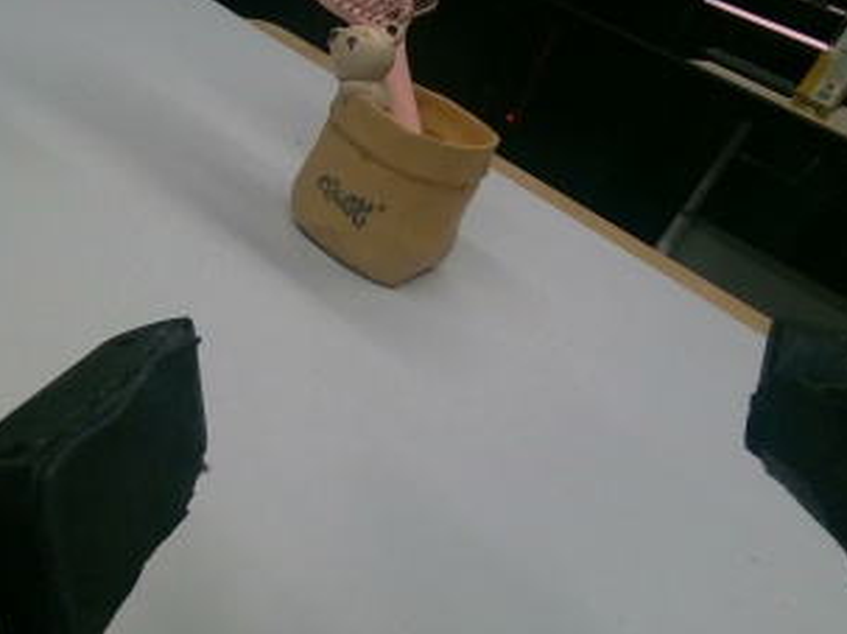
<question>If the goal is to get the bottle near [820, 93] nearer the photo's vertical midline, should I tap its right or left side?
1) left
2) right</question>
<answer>2</answer>
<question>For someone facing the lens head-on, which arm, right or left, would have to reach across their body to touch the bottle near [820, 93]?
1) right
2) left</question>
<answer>1</answer>
